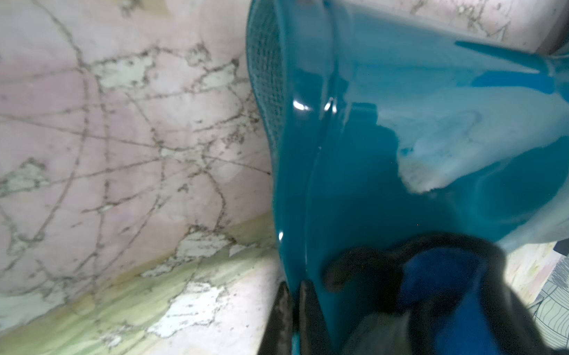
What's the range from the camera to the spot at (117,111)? around 6.9 cm
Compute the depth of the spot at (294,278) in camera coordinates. around 9.8 cm
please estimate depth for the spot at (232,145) around 8.7 cm
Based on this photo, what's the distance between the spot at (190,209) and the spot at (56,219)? around 3.7 cm
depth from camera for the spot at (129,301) around 9.4 cm
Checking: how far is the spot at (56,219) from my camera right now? around 7.4 cm
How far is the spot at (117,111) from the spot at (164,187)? around 2.6 cm
